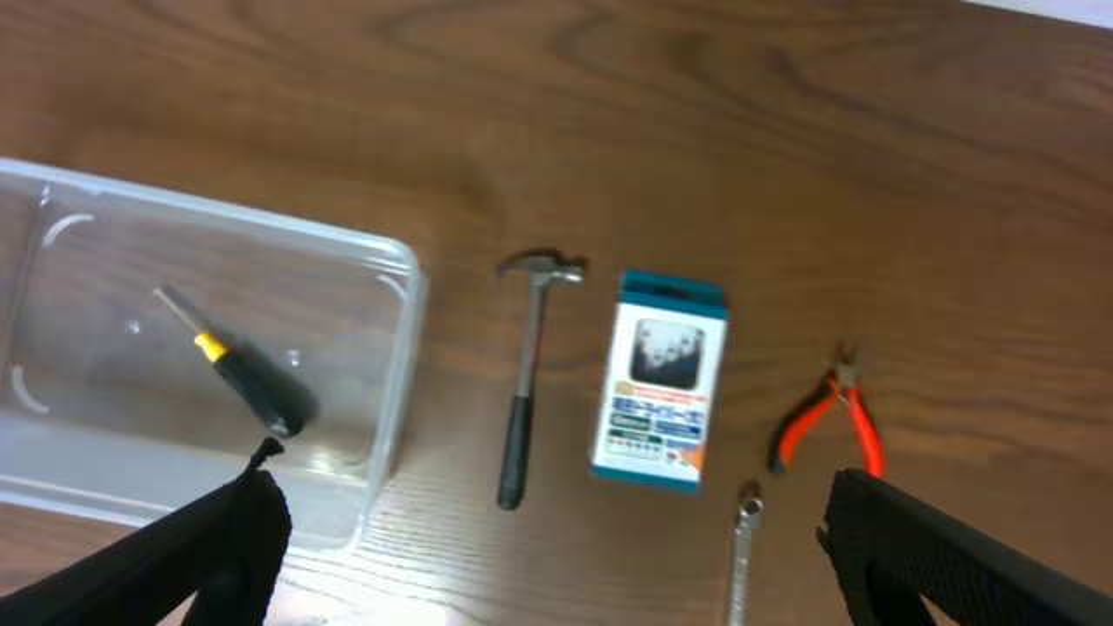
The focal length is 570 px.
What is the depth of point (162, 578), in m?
0.066
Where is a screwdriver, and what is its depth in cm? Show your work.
Position in the image: (265, 385)
Endpoints: (162, 285), (303, 426)
Size in the image = √((303 − 162)² + (426 − 285)²) = 199 px
Actual size ≈ 15.0 cm
Depth = focal length × actual size / size in the image = 570 × 15.0 / 199 = 43.0 cm
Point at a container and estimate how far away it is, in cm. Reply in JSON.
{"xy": [129, 432], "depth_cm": 40.8}
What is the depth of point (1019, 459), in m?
0.421
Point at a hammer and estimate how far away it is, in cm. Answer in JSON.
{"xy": [550, 268], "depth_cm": 40.4}
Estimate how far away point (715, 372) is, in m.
0.397
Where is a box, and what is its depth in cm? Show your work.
Position in the image: (670, 320)
Endpoints: (644, 482), (678, 278)
Size in the image = √((678 − 644)² + (482 − 278)²) = 207 px
Actual size ≈ 14.9 cm
Depth = focal length × actual size / size in the image = 570 × 14.9 / 207 = 41.0 cm
